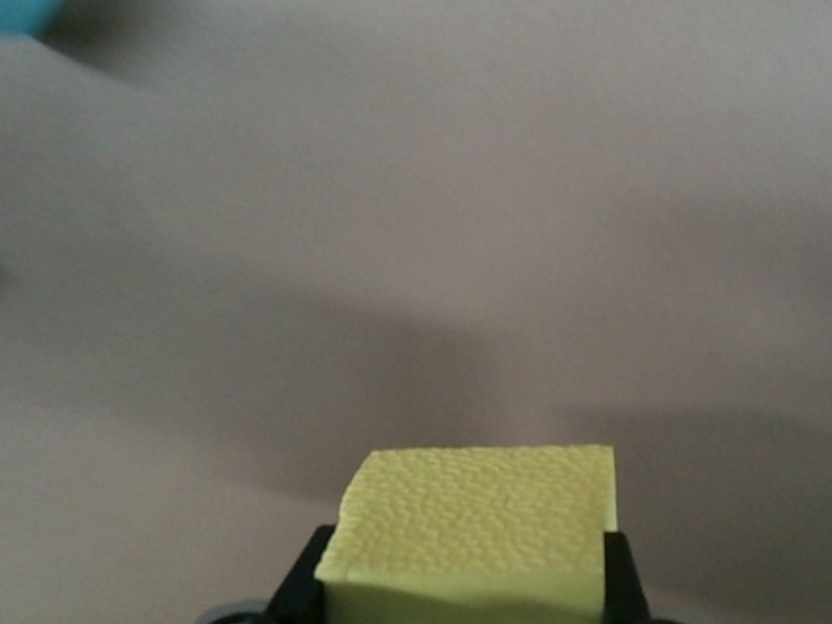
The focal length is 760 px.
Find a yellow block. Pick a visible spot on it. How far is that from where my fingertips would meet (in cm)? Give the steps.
Where the fingertips would meet: at (470, 592), depth ~ 16.4 cm
Yellow block: at (461, 566), depth ~ 13.4 cm
Forward = object depth - fingertip depth = 13.4 - 16.4 = -3.0 cm
Right of the fingertips ~ 0.0 cm
Down from the fingertips ~ -1.6 cm
Total distance = sqrt(forward**2 + right**2 + down**2) = sqrt((-3.0)**2 + 0.0**2 + (-1.6)**2) = 3.4 cm
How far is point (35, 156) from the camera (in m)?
0.26
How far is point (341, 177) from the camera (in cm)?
25.1
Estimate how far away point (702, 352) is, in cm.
26.1
